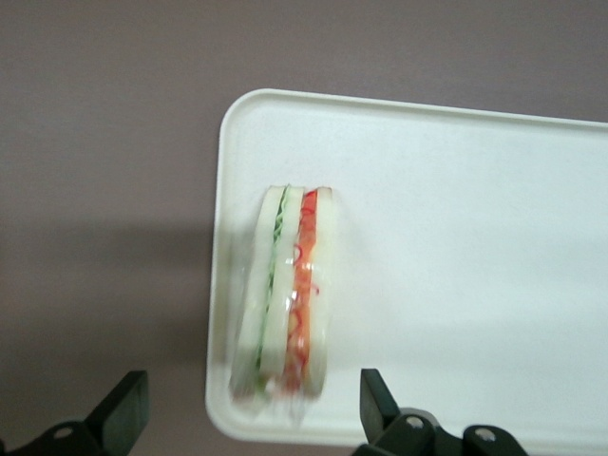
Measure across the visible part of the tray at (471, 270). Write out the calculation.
Physical span ≈ 24.2 cm
Edge pixels: (407, 406), (422, 105)
Apparent span = √((422 - 407)² + (406 - 105)²) = 301 px
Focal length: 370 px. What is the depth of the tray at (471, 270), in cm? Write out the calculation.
Depth = focal length × physical span / apparent span = 370 × 24.2 / 301 = 29.7 cm
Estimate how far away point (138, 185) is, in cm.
27.8
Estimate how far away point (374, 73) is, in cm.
27.8
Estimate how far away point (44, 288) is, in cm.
28.2
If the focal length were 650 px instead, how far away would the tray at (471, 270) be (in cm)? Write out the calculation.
Depth = focal length × physical span / apparent span = 650 × 24.2 / 301 = 52.3 cm
